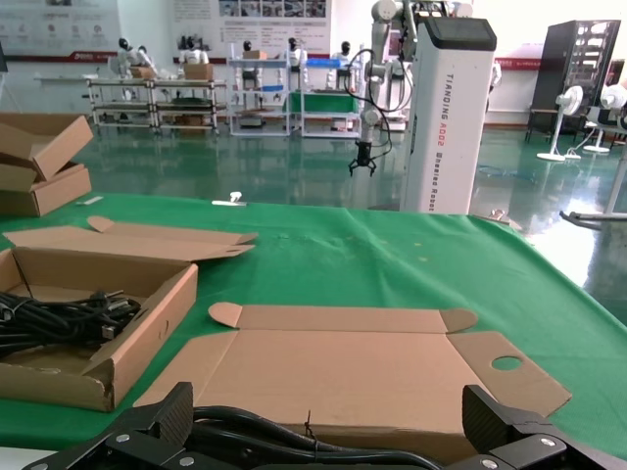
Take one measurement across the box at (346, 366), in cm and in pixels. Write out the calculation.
Actual span ≈ 34.0 cm
Edge pixels: (190, 340), (562, 404)
Apparent span = sqrt((562 - 190)^2 + (404 - 340)^2) = 377 px
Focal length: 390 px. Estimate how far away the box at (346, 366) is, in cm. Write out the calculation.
Distance = focal length * actual span / apparent span = 390 * 34.0 / 377 = 35.2 cm
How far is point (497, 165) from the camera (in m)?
3.64
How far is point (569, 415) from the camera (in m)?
0.34
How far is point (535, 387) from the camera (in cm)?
32.5
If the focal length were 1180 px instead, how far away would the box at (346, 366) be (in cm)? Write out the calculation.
Distance = focal length * actual span / apparent span = 1180 * 34.0 / 377 = 106.4 cm
